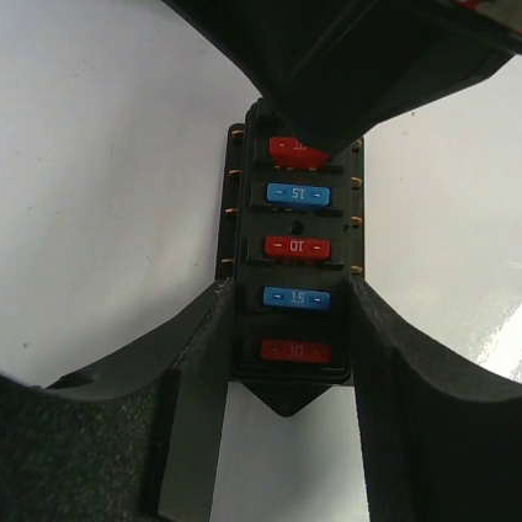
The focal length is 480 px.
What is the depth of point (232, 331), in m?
0.138
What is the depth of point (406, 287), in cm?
17.8
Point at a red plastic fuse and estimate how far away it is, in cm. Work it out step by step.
Pixel: (280, 350)
Edges: (261, 349), (329, 353)
Size in pixels = √((329 − 261)² + (353 − 349)²) = 68 px
Actual size ≈ 1.9 cm
Depth = focal length × actual size / size in pixels = 480 × 1.9 / 68 = 13.4 cm
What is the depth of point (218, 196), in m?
0.182
